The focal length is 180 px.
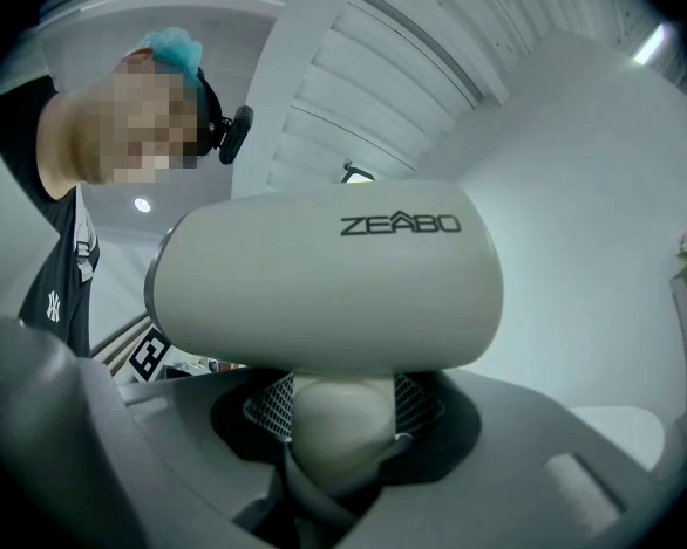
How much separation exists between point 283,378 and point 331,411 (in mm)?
27

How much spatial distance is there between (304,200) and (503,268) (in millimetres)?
1060

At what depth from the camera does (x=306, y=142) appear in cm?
104.2

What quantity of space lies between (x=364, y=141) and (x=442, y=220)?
1.386m

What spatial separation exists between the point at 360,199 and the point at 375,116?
4.408 feet

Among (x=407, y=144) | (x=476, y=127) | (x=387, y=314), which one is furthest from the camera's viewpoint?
(x=407, y=144)

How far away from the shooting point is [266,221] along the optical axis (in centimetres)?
6.2

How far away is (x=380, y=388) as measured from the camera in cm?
7.4

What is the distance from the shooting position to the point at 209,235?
0.206ft

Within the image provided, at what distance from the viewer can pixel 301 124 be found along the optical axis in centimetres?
92.7

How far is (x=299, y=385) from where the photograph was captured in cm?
7.5

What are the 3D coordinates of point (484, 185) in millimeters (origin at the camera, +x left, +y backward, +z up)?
(-832, -799, 528)

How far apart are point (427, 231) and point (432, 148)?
1602mm

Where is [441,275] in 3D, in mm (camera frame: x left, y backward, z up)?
(-29, -49, 0)

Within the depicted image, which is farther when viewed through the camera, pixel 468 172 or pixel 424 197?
pixel 468 172

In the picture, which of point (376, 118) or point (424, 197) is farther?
point (376, 118)

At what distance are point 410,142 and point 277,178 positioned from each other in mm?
1075

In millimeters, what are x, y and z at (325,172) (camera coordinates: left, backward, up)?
(150, -1284, 808)

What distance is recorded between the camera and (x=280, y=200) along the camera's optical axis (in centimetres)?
6.7

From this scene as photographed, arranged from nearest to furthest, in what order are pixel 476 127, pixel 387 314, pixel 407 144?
pixel 387 314 → pixel 476 127 → pixel 407 144

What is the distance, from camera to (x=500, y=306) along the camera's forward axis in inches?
1.90

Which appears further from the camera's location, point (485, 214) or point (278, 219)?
point (485, 214)

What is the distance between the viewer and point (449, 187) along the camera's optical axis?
0.063m
